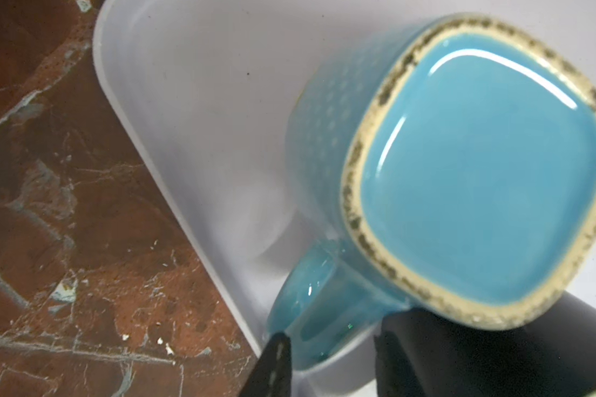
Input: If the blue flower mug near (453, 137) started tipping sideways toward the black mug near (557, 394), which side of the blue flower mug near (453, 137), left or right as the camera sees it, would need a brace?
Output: right
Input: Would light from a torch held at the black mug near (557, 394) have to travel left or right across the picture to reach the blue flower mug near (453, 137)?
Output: left
